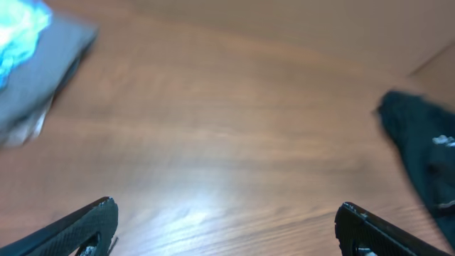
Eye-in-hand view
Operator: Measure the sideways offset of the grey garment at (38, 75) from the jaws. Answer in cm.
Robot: Around 29.2 centimetres to the left.
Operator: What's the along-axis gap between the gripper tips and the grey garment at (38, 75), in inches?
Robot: 11.0 inches forward.
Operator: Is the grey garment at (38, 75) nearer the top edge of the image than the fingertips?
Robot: Yes.
